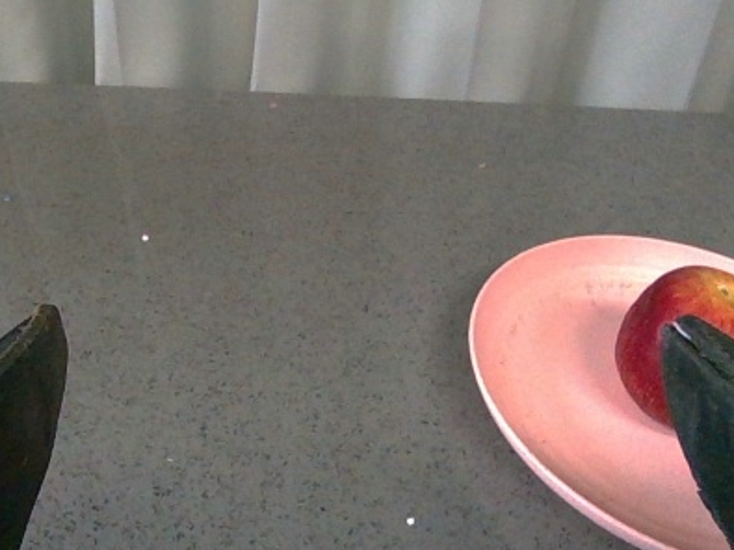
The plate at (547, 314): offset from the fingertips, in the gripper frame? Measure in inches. 5.9in right, then 9.0in down, then 10.8in forward
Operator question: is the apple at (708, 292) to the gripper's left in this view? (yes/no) No
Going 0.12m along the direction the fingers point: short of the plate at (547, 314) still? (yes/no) Yes
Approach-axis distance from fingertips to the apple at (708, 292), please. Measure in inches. Approximately 8.3in
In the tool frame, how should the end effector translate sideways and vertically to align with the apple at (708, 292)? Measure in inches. 7.8in right, then 6.3in down
